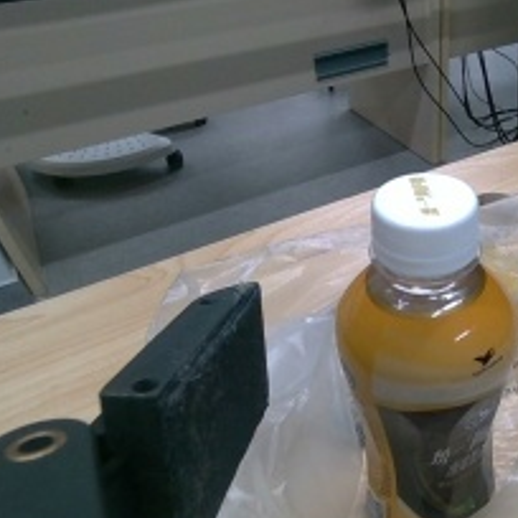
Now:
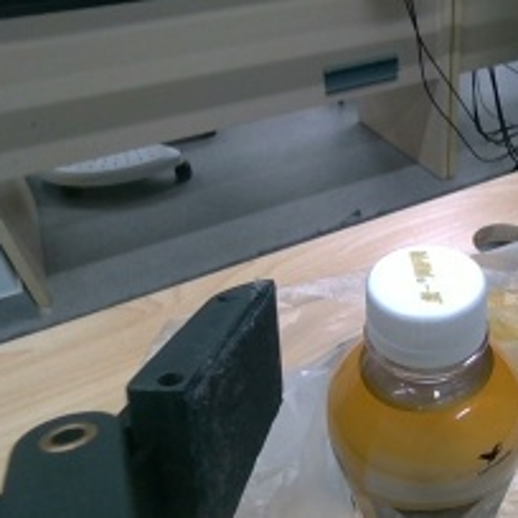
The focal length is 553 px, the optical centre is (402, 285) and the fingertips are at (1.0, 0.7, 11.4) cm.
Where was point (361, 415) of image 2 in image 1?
[367, 326]
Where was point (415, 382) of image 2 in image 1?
[416, 292]
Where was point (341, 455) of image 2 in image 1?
[350, 367]
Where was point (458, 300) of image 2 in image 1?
[453, 214]
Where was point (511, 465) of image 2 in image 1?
[502, 373]
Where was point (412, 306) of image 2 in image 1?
[413, 219]
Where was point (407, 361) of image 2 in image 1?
[409, 271]
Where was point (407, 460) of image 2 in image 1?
[409, 364]
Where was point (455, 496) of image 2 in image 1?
[453, 397]
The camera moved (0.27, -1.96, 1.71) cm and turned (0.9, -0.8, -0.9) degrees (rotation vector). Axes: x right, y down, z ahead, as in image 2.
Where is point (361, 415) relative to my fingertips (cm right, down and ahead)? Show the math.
Same point in image 1: (367, 326)
Lens distortion: small
Without the rotation = (367, 326) rotated by (-0.9, 0.8, 0.9) degrees = (374, 334)
Shift in y = 334 - 415 = -81 px
Pixels from centre = 334 - 285 = 49 px
Depth = (focal length * move down - pixels from centre * move ahead) / shift = (553 * (-1.96) - 49 * 1.71) / (-81) = (-1083.88 - 83.79) / (-81) = -1167.67 / (-81) = 14.4 cm
Right of the camera = (x - centre x) * depth / focal length = (361 - 402) * 14.4 / 553 = -1.1 cm
Down from the camera = (y - centre y) * depth / focal length = (415 - 285) * 14.4 / 553 = 3.4 cm
From the fingertips = (right, down, depth) - fingertips = (-1.1, 3.4, 14.4) - (1.0, 0.7, 11.4) = (-2.1, 2.7, 3.0) cm
Is that point where the fingertips would close? no
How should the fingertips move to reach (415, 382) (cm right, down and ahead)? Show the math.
Same point in image 1: (416, 292)
Lens distortion: small
Without the rotation = (416, 292) rotated by (-0.9, 0.8, 0.9) degrees = (424, 301)
Shift in y = 301 - 382 = -81 px
Pixels from centre = 301 - 285 = 16 px
Depth = (focal length * move down - pixels from centre * move ahead) / shift = (553 * (-1.96) - 16 * 1.71) / (-81) = (-1083.88 - 27.36) / (-81) = -1111.24 / (-81) = 13.7 cm
Right of the camera = (x - centre x) * depth / focal length = (415 - 402) * 13.7 / 553 = 0.3 cm
Down from the camera = (y - centre y) * depth / focal length = (382 - 285) * 13.7 / 553 = 2.4 cm
From the fingertips = (right, down, depth) - fingertips = (0.3, 2.4, 13.7) - (1.0, 0.7, 11.4) = (-0.7, 1.7, 2.3) cm
Is that point where the fingertips would close? no
